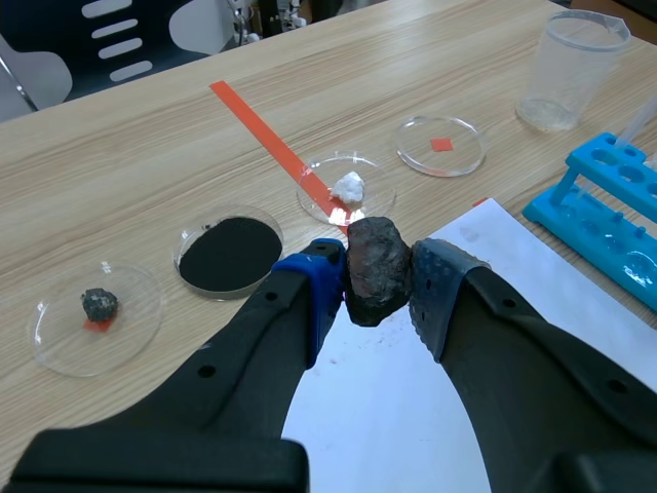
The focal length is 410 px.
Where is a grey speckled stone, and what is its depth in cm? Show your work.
Pixel: (377, 252)
Edge pixels: (378, 218), (378, 324)
Size in the image = 324 - 218 = 106 px
Physical size ~ 3.6 cm
Depth = focal length * physical size / size in the image = 410 * 3.6 / 106 = 13.9 cm
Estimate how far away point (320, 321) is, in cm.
12.5
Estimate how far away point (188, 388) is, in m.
0.072
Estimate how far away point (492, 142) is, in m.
0.424
